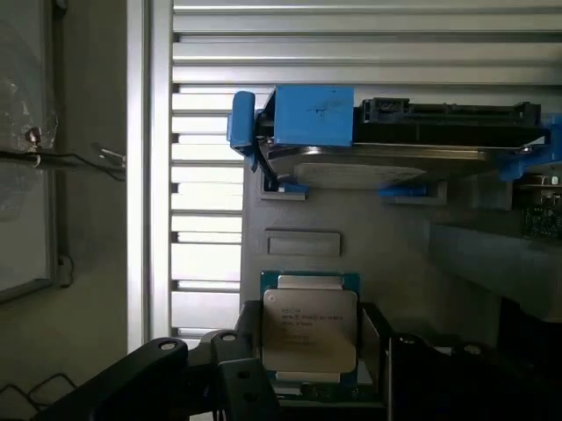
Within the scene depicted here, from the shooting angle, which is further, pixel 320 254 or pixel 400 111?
pixel 320 254

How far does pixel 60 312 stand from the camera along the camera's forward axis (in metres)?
1.141

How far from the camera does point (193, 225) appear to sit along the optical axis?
281 millimetres

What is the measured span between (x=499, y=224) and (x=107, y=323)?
3.916 feet

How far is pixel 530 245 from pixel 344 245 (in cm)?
13.7

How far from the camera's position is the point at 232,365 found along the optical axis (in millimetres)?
85

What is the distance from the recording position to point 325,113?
4.44 inches

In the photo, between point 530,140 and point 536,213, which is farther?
point 536,213

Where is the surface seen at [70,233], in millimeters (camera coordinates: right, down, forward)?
(-687, 63, 1124)

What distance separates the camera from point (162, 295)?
0.283m

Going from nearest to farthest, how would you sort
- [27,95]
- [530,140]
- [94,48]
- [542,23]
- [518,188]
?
[530,140] → [518,188] → [542,23] → [27,95] → [94,48]

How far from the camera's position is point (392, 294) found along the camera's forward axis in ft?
0.875

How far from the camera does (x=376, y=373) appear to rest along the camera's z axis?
11.2 cm

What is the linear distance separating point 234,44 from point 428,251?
0.222 meters

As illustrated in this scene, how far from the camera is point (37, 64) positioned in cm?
99.1

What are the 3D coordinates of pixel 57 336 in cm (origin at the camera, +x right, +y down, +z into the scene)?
(-74.7, 40.9, 114.6)

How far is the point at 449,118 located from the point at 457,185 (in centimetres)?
16.4

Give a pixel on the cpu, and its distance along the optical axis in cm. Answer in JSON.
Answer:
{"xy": [309, 326], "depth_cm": 13.8}
